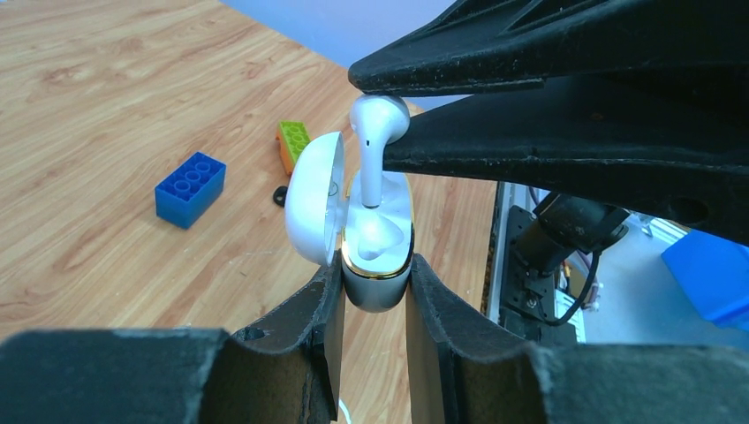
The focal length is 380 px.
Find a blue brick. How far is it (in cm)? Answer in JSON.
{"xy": [188, 192], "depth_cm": 34.7}
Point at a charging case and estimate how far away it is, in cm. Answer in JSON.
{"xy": [326, 212], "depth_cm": 10.7}
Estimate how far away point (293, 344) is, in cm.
6.5
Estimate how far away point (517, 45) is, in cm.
7.8
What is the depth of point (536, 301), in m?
0.468
